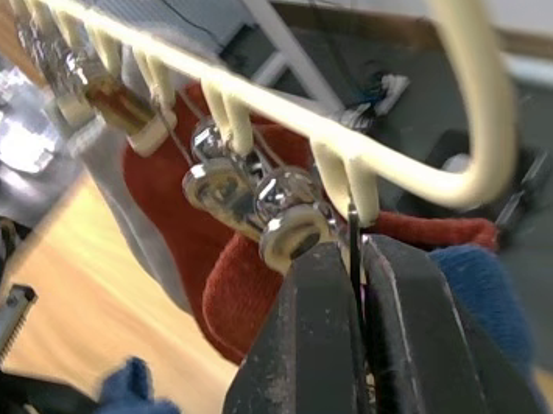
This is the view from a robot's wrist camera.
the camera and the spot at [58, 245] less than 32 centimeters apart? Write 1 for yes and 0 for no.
0
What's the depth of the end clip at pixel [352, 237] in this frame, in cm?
about 9.4 centimeters
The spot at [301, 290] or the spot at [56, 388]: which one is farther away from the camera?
the spot at [56, 388]
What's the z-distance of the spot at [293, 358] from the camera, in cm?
about 6.6 centimeters
